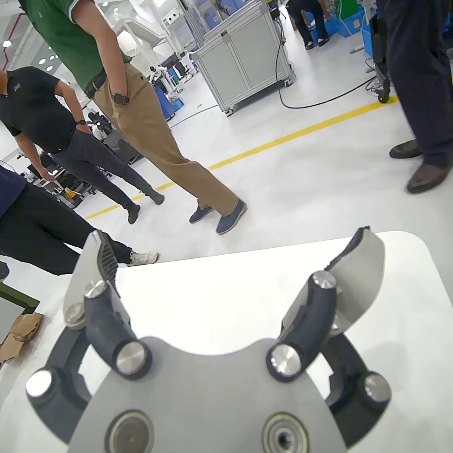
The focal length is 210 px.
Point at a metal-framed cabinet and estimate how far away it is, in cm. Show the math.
Pixel: (240, 55)
Opposite edges: (203, 76), (282, 36)
Apparent size = √((282 − 203)² + (76 − 36)²) = 89 px
Real size ≈ 94.9 cm
Depth = focal length × real size / apparent size = 210 × 94.9 / 89 = 223.9 cm
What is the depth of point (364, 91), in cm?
152.5
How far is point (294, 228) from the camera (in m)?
1.075
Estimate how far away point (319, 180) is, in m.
1.192
